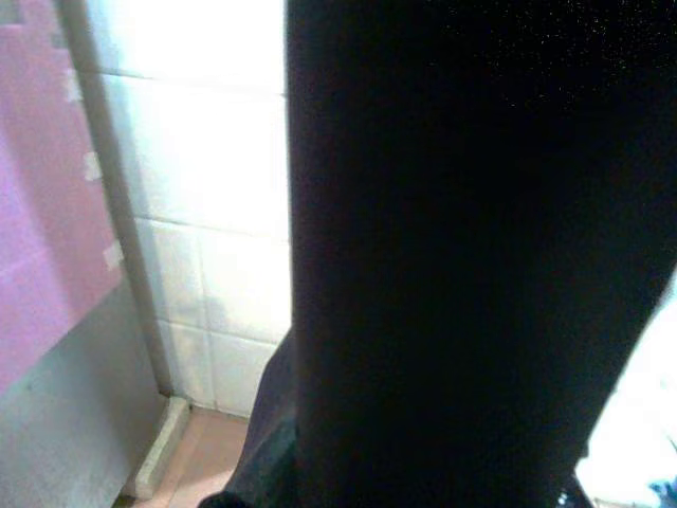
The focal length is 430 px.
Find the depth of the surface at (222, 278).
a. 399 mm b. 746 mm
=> b
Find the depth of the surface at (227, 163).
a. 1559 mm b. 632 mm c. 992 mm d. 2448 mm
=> b
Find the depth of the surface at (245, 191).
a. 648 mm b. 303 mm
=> a
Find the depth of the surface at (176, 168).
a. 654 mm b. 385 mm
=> a
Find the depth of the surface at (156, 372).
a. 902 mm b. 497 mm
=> a
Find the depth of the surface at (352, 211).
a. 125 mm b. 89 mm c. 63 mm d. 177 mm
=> c
